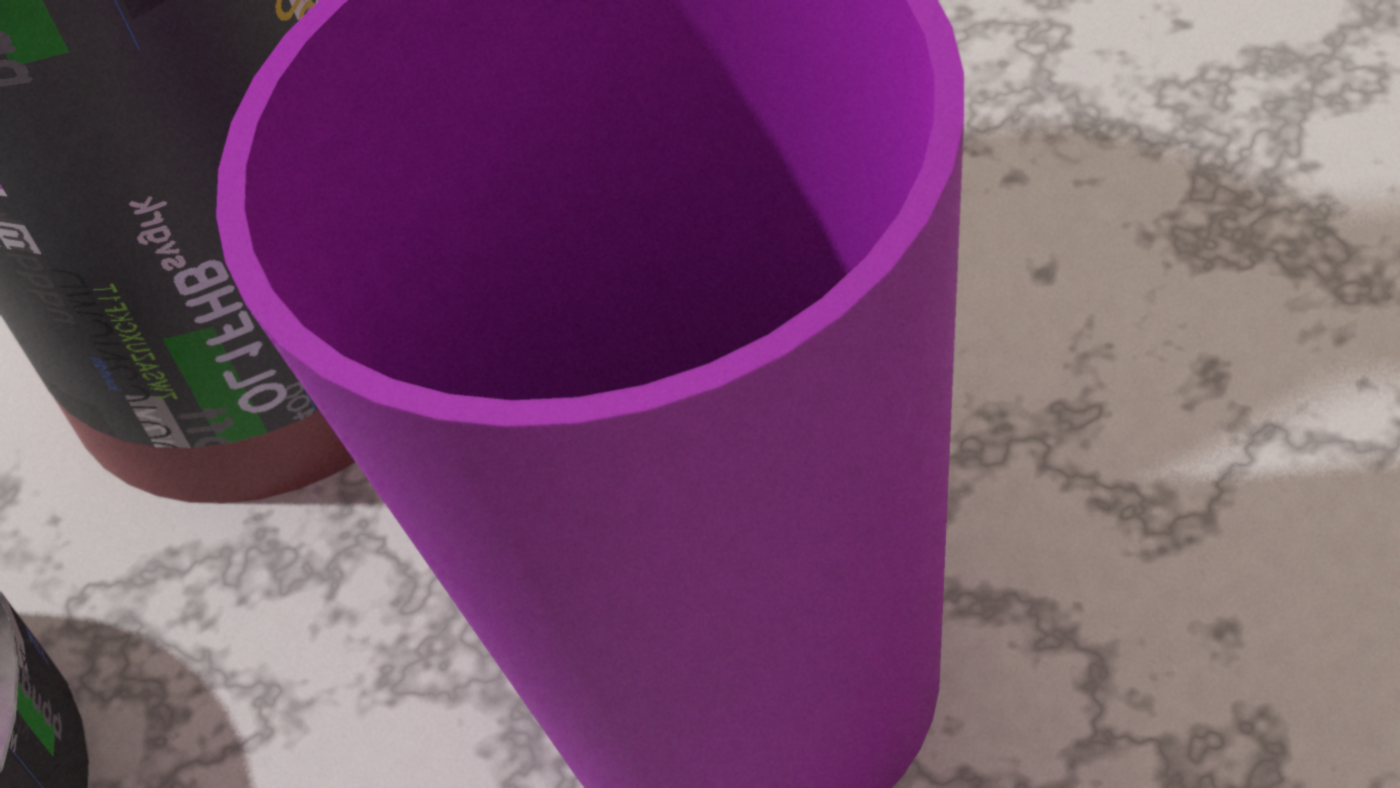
Between the spot at (677, 459) and the spot at (908, 638), how much farther out is the latter (inches)?
=> roughly 2.4 inches
please estimate depth for the spot at (457, 65)
Measure in inches.
=> roughly 10.5 inches
Range to the spot at (456, 242) (inches)?
=> roughly 11.0 inches
what depth is the spot at (426, 26) at
Measure in inches.
=> roughly 10.3 inches
